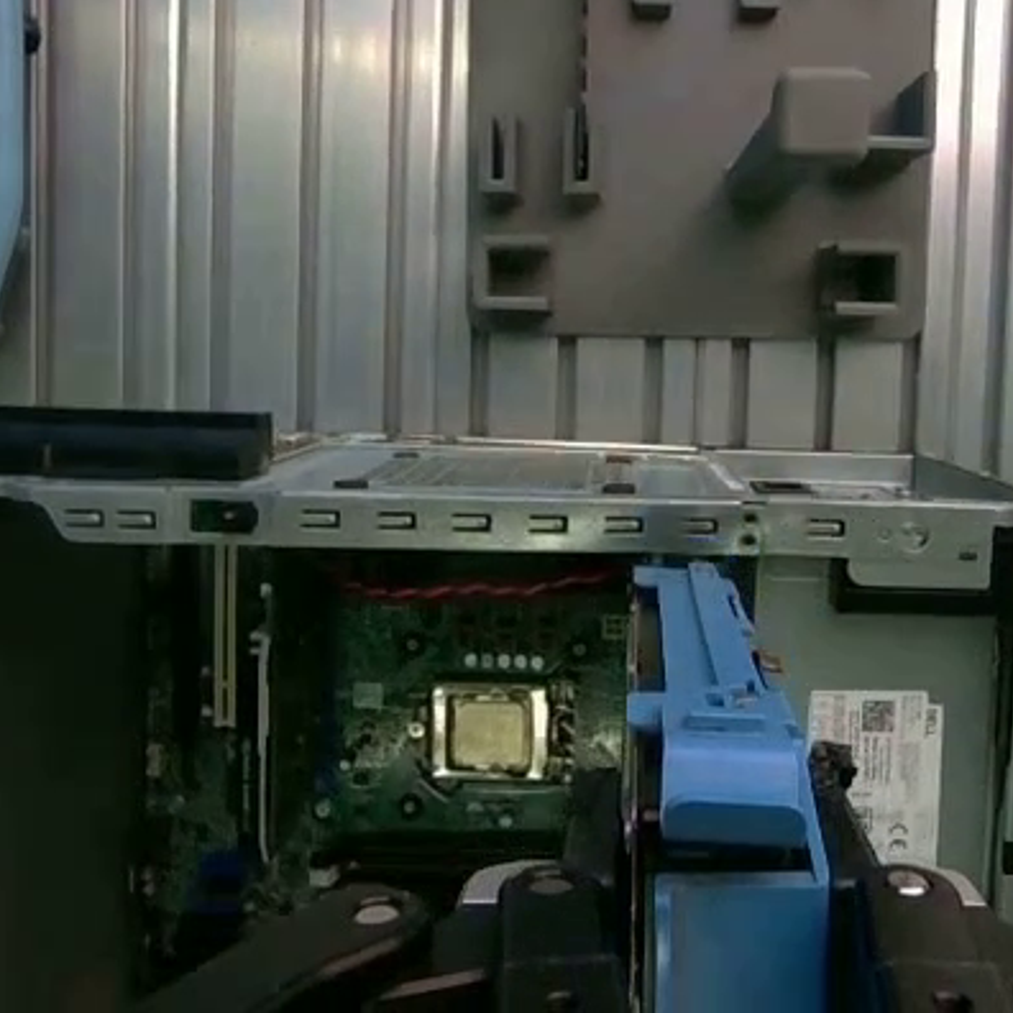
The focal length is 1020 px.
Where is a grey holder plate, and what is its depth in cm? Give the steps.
Location: (707, 21)
Edge pixels: (471, 90), (932, 90)
Size in pixels = 932 - 471 = 461 px
Actual size ~ 19.7 cm
Depth = focal length * actual size / size in pixels = 1020 * 19.7 / 461 = 43.6 cm
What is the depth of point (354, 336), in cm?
45.7
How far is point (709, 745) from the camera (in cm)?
13.3
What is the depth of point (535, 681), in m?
0.455
